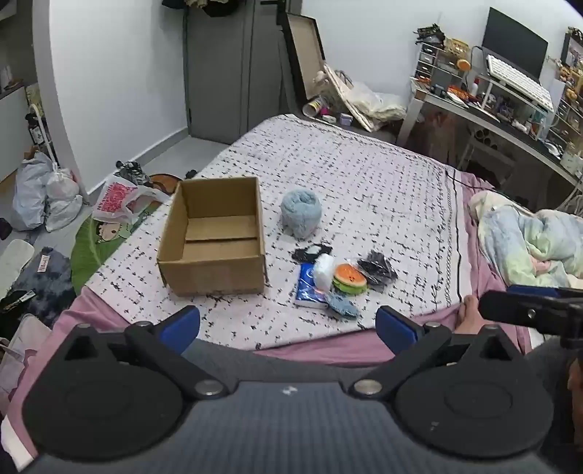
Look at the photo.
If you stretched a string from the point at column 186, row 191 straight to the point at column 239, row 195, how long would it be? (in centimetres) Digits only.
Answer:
10.2
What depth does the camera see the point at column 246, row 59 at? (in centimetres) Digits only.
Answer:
124.7
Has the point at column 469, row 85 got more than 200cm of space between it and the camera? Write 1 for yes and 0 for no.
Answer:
0
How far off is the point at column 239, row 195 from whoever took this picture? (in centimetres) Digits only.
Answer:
50.1
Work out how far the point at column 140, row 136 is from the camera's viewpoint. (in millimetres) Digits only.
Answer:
1337
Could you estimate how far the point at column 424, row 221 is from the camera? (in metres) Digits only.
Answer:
0.544
